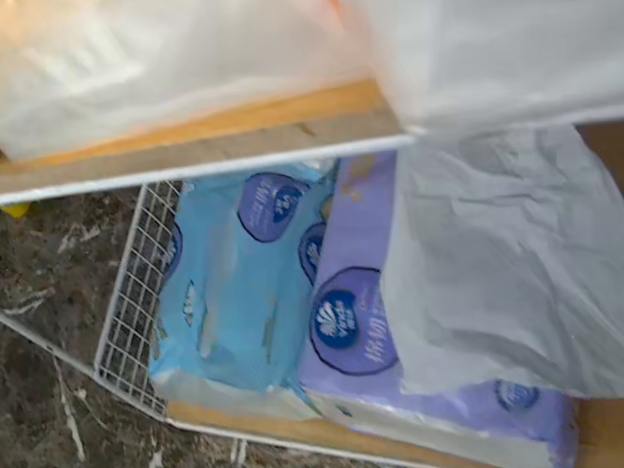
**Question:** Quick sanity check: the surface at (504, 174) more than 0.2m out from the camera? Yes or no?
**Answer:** Yes

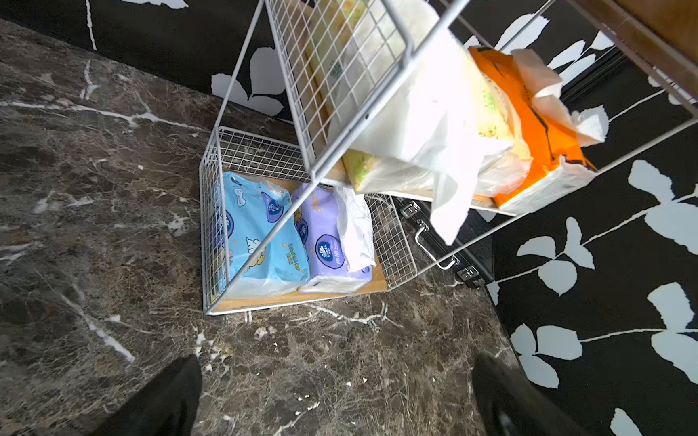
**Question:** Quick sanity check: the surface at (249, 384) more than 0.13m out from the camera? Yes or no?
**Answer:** Yes

